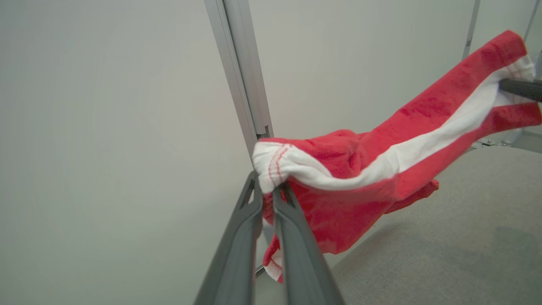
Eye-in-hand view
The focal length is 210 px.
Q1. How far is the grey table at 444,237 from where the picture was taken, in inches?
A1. Depth: 12 inches.

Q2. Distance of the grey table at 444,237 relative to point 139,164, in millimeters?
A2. 513 millimeters or so.

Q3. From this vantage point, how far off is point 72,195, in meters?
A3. It's about 0.31 meters away.

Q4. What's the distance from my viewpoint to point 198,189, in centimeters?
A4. Around 44 centimeters.

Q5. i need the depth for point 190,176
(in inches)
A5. Approximately 16 inches.

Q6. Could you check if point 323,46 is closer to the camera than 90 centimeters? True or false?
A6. True

